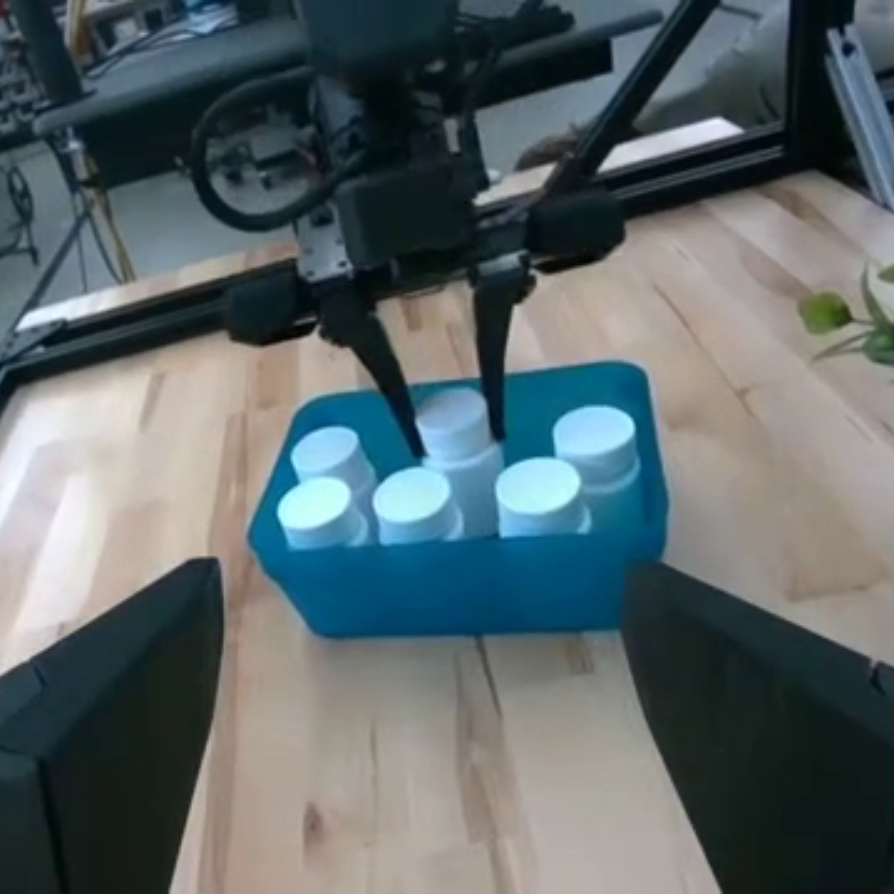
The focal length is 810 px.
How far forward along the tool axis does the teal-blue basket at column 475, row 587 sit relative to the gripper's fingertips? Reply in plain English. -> Looks like 21.4 centimeters.
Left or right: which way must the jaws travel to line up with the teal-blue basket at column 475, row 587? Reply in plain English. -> Easy: right.
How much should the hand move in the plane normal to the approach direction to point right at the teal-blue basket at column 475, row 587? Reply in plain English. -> The gripper should go 4.3 centimeters right and 11.8 centimeters down.
